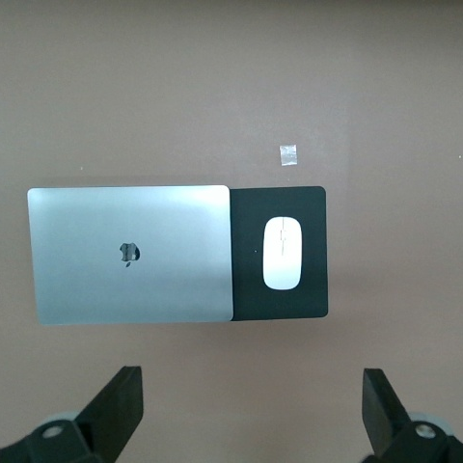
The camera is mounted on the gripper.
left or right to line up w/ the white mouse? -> From what I can see, right.
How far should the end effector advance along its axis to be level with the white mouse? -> Around 418 millimetres forward.
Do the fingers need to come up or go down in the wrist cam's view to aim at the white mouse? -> Up in the wrist-cam view.
